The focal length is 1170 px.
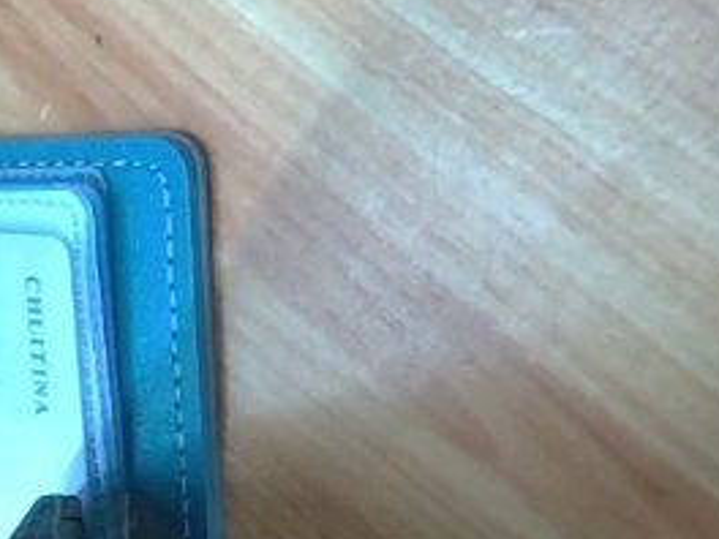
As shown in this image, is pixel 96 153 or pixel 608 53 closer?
pixel 608 53

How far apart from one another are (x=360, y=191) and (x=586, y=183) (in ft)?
0.076

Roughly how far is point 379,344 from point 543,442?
2.0 cm

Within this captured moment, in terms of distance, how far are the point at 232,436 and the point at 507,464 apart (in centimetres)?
3.4

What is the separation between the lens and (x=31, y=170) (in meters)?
0.143

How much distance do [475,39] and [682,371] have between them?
0.037m

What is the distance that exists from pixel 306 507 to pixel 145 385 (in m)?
0.024

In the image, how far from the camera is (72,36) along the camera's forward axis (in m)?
0.142

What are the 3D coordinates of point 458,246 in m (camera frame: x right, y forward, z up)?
(0.009, 0.125, 0.002)

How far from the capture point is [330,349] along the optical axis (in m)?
0.134

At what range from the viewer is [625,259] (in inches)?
4.67

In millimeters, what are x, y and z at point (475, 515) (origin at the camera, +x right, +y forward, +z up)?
(12, 129, -27)

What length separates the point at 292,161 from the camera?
0.434ft

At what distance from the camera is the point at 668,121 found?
115 mm

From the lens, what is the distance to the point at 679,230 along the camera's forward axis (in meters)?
0.116

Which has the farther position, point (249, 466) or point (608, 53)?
point (249, 466)

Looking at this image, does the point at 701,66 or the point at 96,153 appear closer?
the point at 701,66

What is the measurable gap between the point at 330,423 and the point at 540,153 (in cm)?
3.8

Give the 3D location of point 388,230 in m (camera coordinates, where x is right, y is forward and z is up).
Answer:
(0.002, 0.128, 0.004)

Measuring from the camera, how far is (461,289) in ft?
0.413

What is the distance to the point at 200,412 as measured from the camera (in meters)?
0.138
